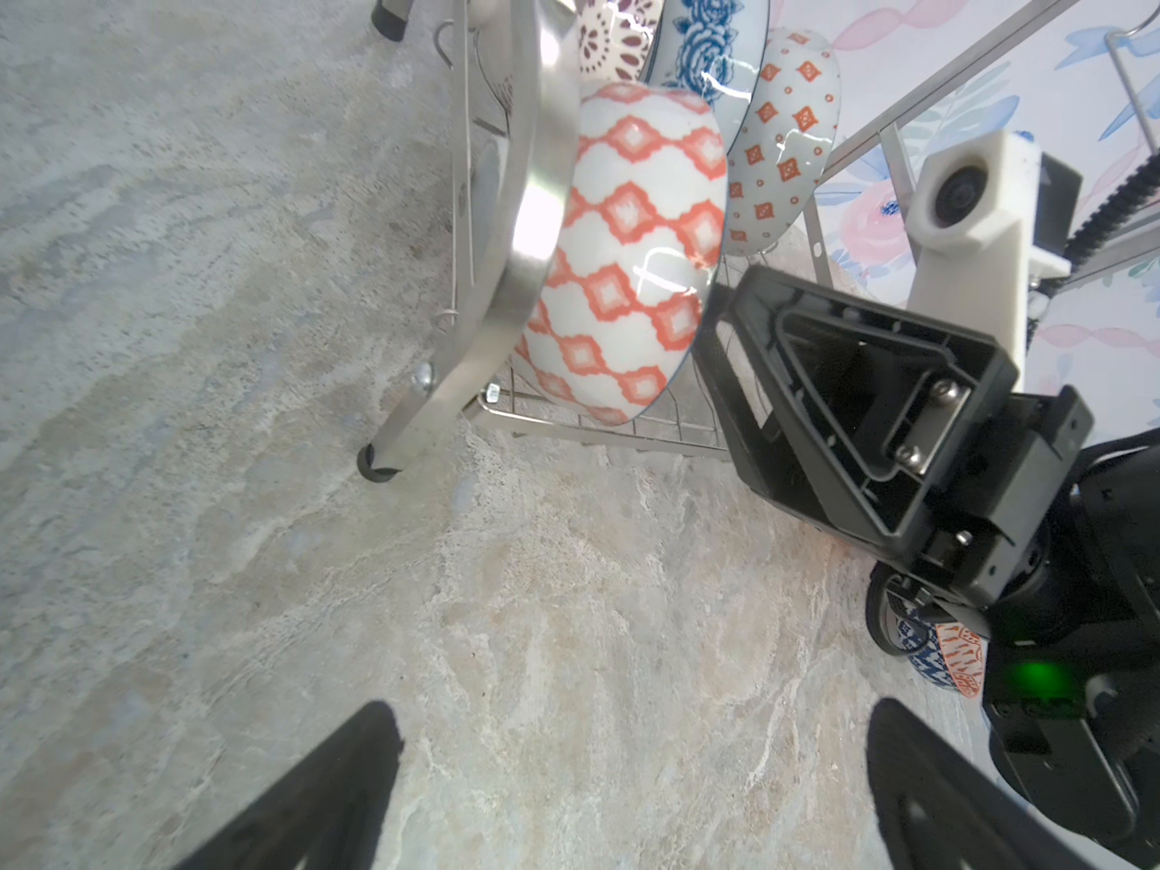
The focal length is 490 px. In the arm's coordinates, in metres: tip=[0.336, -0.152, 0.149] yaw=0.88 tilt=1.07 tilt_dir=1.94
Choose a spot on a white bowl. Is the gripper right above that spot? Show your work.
White bowl: pixel (777, 158)
Where the gripper would land: (404, 692)
Gap right in the image ~ 0.107 m
Gap up in the image ~ 0.241 m
Image right, in the arm's axes = (cos(yaw), sin(yaw)) = (cos(0.88), sin(0.88)) = (0.637, 0.771)
Image up, in the arm's axes = (-sin(yaw), cos(yaw)) = (-0.771, 0.637)
Move = gap right * image right + gap up * image up = 0.107 * (0.637, 0.771) + 0.241 * (-0.771, 0.637) = (-0.118, 0.236) m
New position = tip + move = (0.336, -0.152) + (-0.118, 0.236) = (0.218, 0.084) m
Distance to move = sqrt((-0.118)**2 + 0.236**2) = 0.264 m
Lined up (within 0.02 m)? 0.264 >= 0.02, so no
